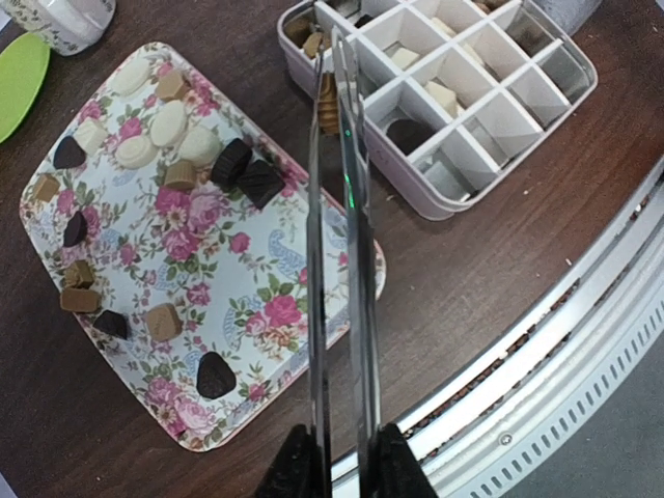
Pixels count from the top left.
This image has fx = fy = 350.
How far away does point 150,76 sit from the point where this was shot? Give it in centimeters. 25.1 cm
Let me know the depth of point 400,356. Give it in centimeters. 24.8 cm
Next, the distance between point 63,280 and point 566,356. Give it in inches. 17.2 in
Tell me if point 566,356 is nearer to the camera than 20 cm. No
